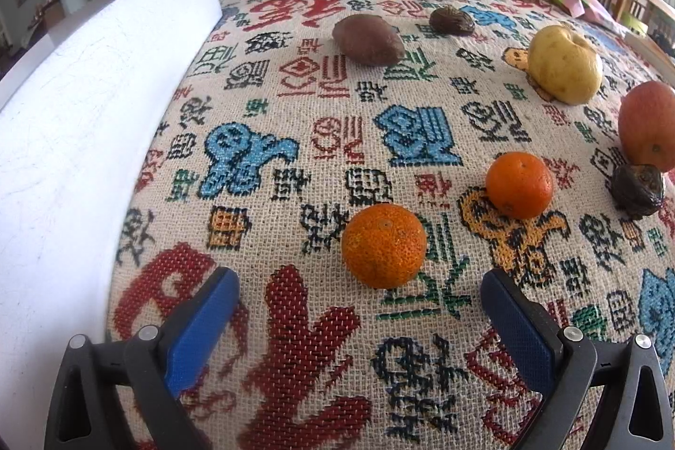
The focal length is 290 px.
Please tell me the depth of the small orange at (384,244) as seen from the camera. Report lengths in centimeters.
~9.7 cm.
Quick one: is the small orange at (384,244) under 5 cm wide? Return a boolean.
True
Next, the distance between the yellow pear at (564,63) and the sweet potato at (368,39). Report lengths in centimeters.
~14.5 cm.
How far is the sweet potato at (368,39) from where the picture was taken? Report lengths in centimeters.
~18.0 cm.
camera to the yellow pear at (564,63) distance pls
Report lengths in centimeters.
~15.9 cm.
